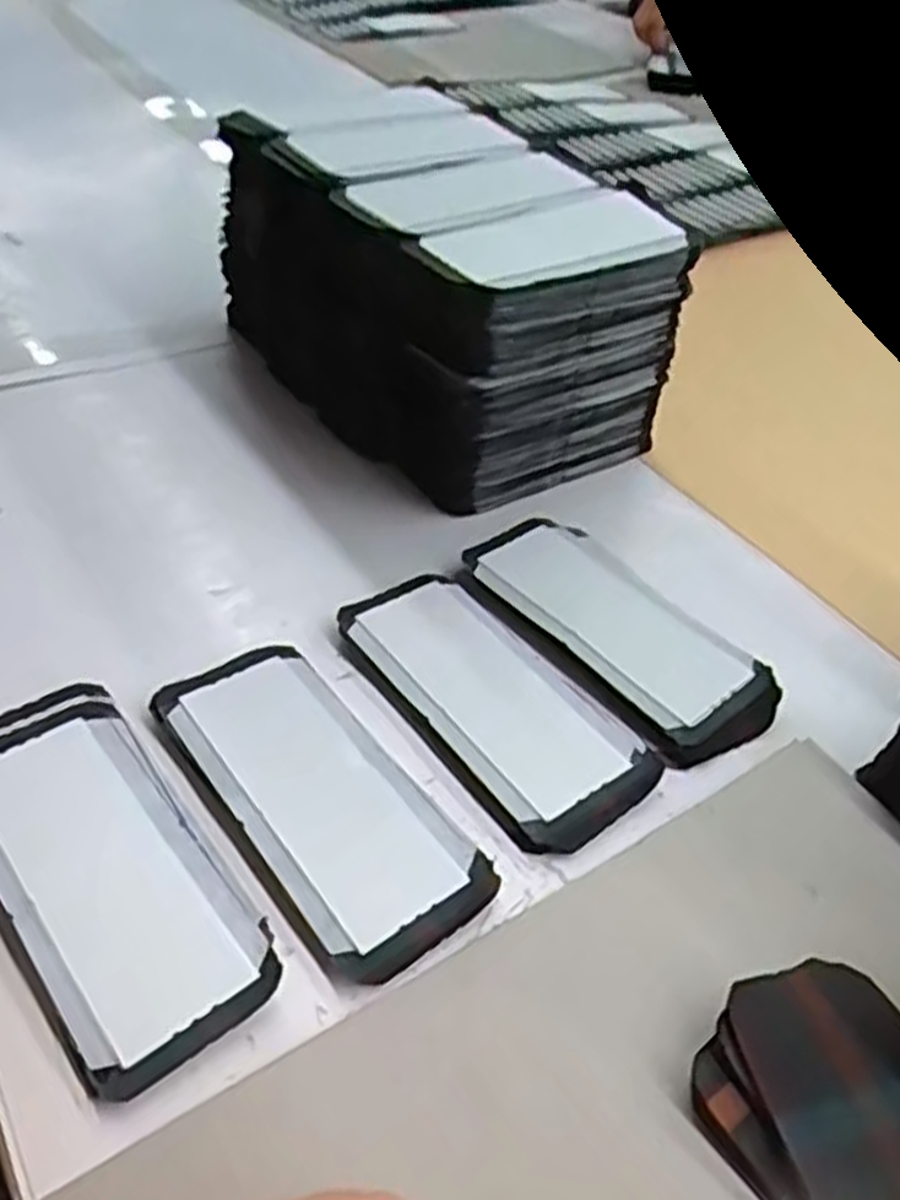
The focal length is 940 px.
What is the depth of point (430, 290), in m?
0.539
